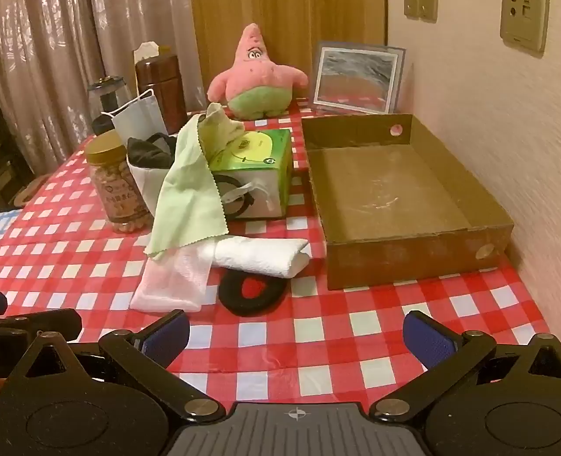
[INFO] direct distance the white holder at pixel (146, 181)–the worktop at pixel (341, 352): 30.4 cm
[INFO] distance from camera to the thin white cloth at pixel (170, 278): 34.2 cm
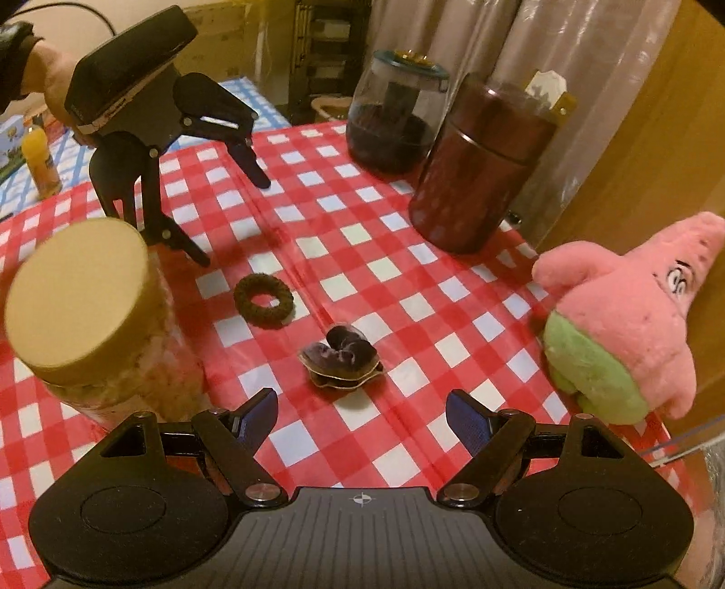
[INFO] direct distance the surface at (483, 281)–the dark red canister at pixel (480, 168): 12.9 cm
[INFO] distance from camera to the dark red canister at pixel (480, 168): 30.3 cm
